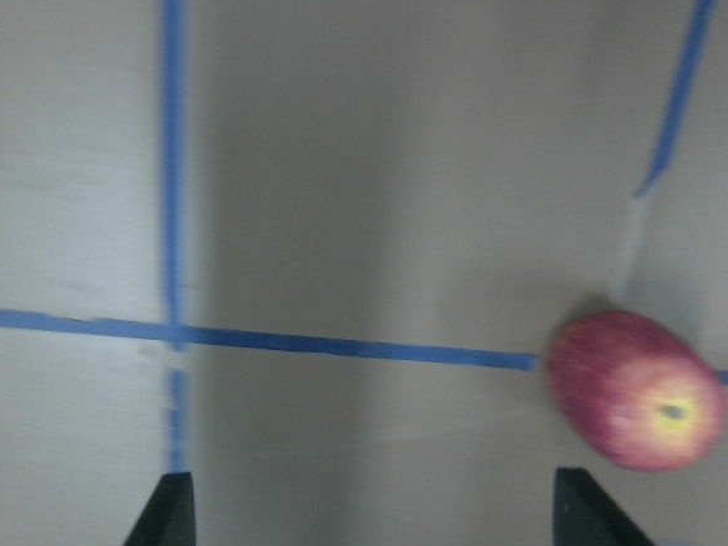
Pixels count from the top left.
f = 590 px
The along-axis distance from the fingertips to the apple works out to 122 mm.
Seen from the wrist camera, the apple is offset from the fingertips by 133 mm right.
